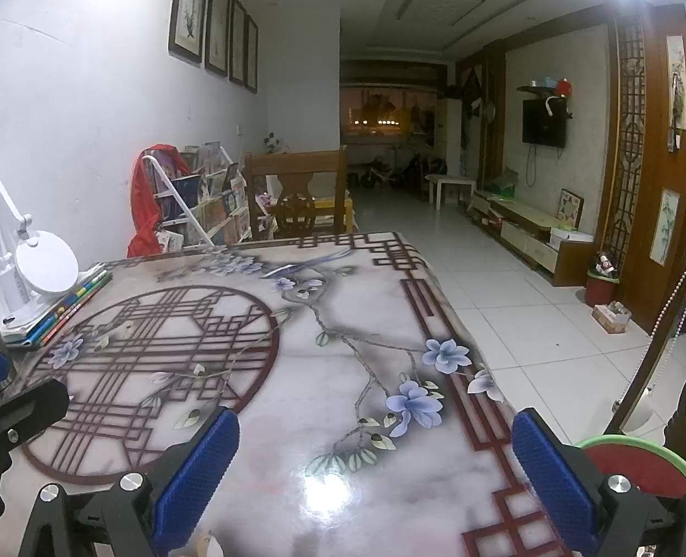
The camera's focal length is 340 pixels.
more remote of the point at (214, 463) and the point at (416, 65)	The point at (416, 65)
the point at (306, 417) camera depth	12 inches
the point at (213, 244) observed depth	47 inches
larger camera distance the point at (267, 124) or the point at (227, 259)	The point at (267, 124)
the point at (355, 280) distance to camera	22 inches
distance between the point at (214, 463) and the point at (213, 244)	48 inches
